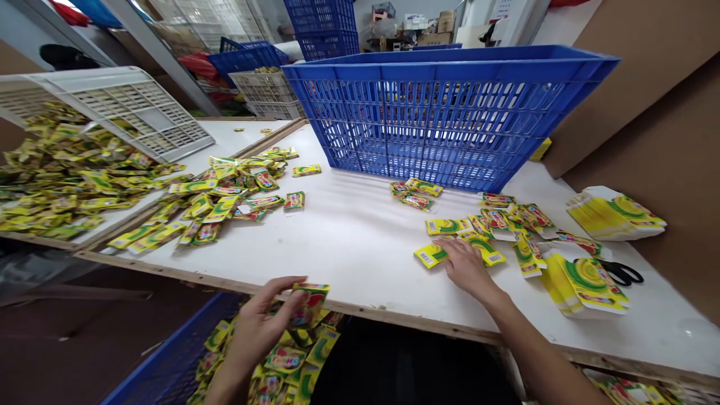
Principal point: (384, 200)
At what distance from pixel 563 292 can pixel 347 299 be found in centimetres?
41.9

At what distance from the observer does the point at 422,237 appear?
0.469m

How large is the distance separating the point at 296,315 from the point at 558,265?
19.42 inches

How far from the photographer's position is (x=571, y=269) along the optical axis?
13.42 inches

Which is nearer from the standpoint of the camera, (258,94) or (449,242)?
(449,242)

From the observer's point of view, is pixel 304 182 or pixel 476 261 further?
pixel 304 182

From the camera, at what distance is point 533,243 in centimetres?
40.0

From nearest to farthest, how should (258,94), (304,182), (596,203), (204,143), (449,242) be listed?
(449,242) → (596,203) → (304,182) → (204,143) → (258,94)

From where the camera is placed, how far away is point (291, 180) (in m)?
0.712

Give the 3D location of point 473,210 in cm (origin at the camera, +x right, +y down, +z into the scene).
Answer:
(26.6, 3.8, 53.8)

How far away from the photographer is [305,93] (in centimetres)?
48.6

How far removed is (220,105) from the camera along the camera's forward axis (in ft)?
7.838

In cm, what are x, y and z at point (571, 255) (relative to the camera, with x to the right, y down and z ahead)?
(38.8, 14.9, 37.1)

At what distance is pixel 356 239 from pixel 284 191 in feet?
1.291

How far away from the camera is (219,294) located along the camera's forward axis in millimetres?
613

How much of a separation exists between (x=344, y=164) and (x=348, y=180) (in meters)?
0.091

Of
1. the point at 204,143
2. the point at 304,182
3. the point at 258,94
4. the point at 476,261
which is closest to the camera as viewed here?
the point at 476,261

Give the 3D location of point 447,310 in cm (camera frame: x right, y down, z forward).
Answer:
(12.5, 28.9, 35.5)

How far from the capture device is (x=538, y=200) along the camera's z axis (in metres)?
0.586

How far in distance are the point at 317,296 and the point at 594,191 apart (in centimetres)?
72.5

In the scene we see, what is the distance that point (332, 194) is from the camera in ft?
2.052

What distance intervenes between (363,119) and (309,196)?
36.9 cm

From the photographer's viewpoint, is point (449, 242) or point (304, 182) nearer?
point (449, 242)
